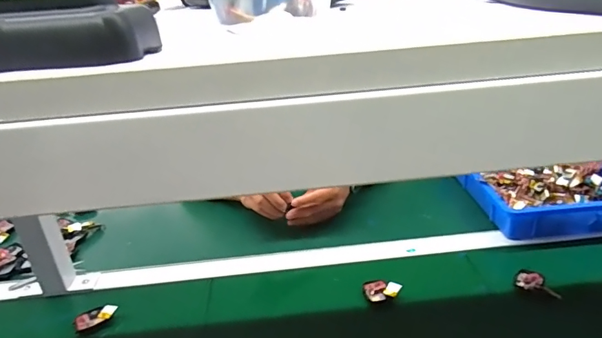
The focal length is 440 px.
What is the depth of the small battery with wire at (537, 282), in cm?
62.4
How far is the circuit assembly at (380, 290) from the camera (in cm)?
63.4
